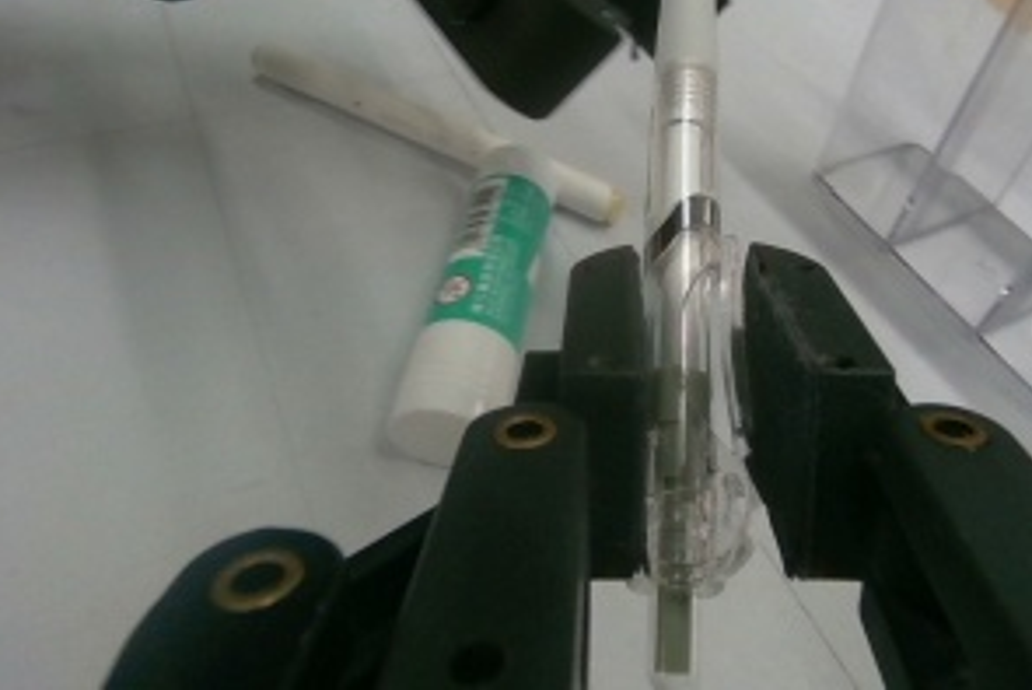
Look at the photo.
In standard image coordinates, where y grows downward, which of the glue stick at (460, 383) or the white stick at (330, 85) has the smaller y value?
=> the white stick
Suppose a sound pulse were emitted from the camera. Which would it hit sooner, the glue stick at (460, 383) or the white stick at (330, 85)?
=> the glue stick
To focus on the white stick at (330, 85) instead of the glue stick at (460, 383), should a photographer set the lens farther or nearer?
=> farther
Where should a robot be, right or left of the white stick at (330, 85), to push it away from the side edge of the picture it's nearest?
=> left
